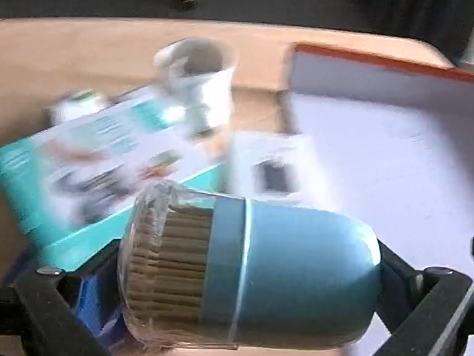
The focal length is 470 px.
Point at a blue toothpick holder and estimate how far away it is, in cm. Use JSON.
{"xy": [248, 270], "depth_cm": 10.6}
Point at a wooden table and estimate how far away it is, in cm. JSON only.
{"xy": [0, 47], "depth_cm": 39.2}
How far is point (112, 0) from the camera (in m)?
1.342
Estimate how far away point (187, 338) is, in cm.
10.9
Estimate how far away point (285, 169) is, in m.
0.293
